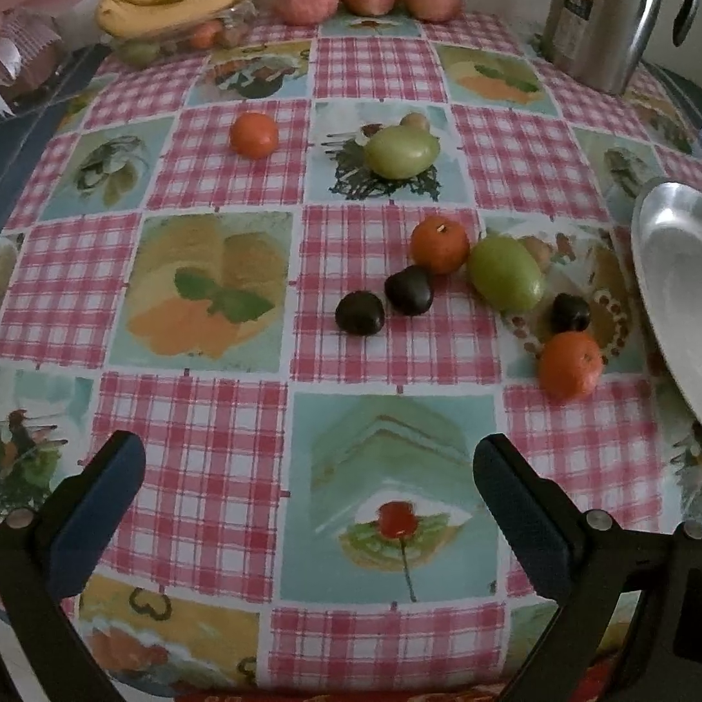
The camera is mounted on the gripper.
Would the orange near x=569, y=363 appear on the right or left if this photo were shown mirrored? left
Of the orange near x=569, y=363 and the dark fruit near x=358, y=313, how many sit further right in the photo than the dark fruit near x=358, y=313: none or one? one
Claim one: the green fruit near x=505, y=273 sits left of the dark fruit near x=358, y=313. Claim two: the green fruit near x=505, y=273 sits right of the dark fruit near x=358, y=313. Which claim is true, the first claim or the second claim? the second claim
